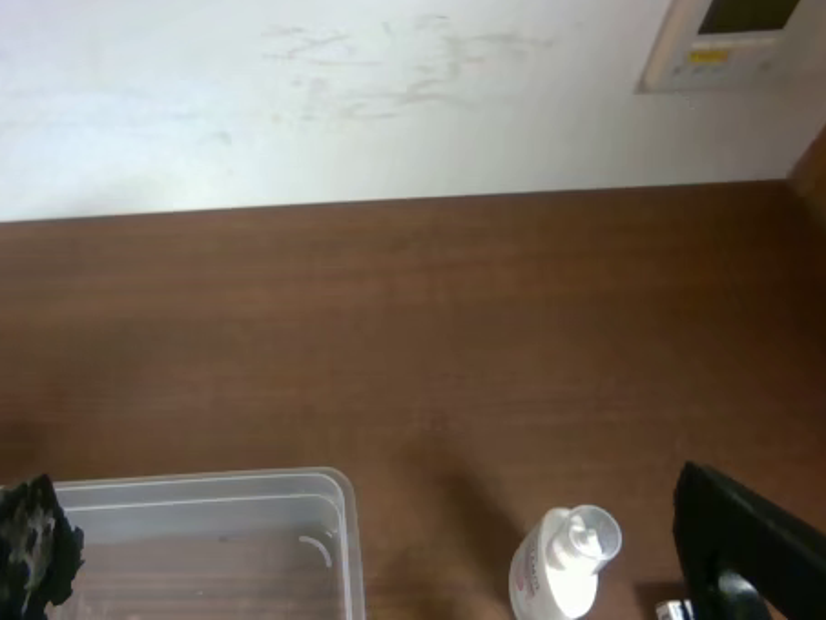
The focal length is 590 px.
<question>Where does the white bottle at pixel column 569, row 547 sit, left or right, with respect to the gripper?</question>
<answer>right</answer>
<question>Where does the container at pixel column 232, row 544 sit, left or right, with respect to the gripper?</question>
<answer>left</answer>
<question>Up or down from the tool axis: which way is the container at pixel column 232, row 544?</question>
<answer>down</answer>
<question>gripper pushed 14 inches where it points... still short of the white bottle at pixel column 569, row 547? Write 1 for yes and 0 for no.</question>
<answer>0</answer>
